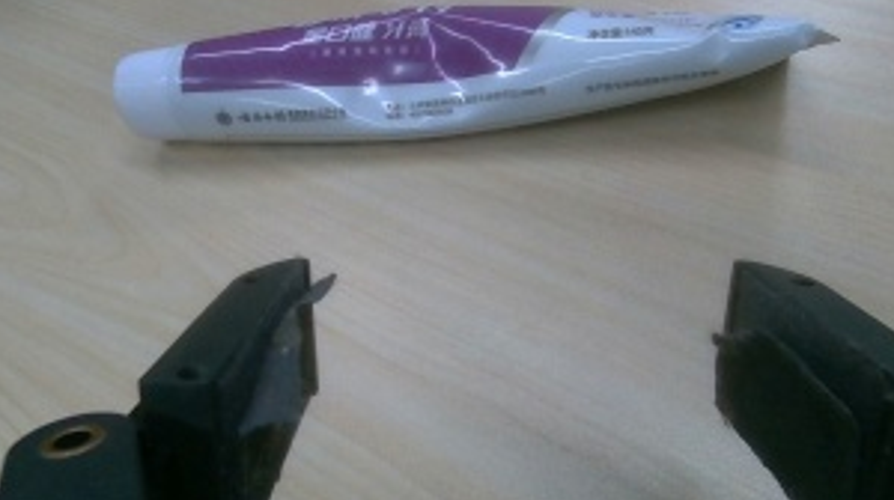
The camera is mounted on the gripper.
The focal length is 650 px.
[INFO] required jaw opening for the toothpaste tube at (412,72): 35 mm
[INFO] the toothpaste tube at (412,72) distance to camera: 183 mm
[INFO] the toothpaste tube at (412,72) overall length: 195 mm
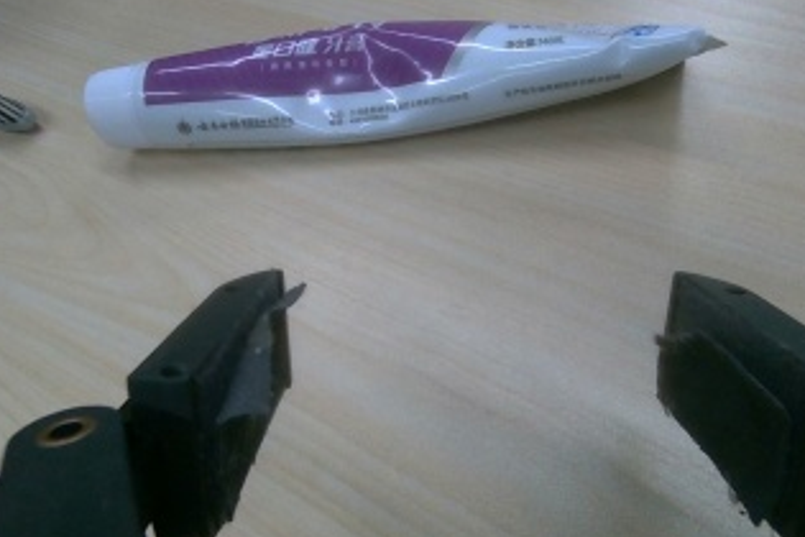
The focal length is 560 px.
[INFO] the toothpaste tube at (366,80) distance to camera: 175 mm
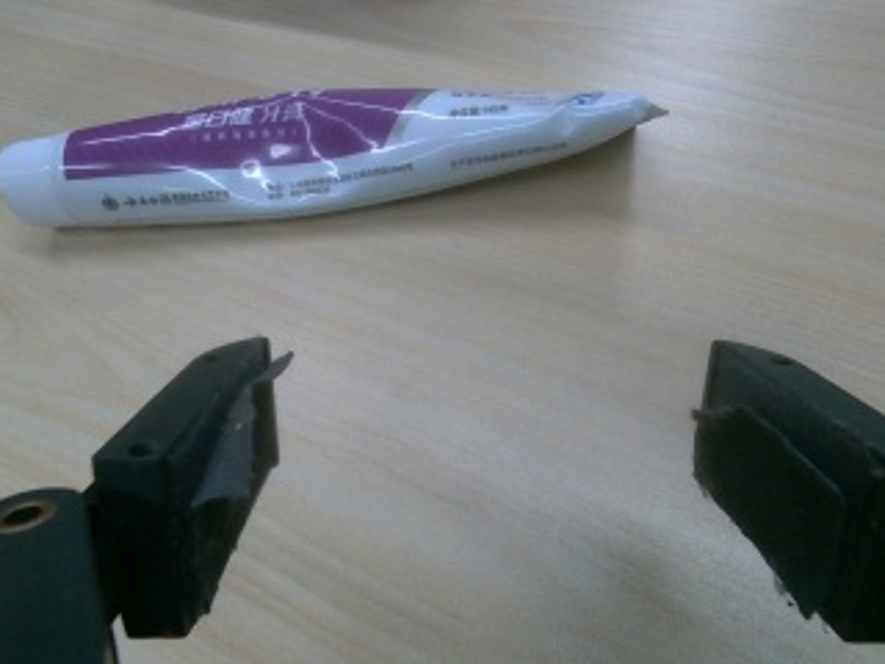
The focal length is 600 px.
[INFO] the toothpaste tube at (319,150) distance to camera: 179 mm
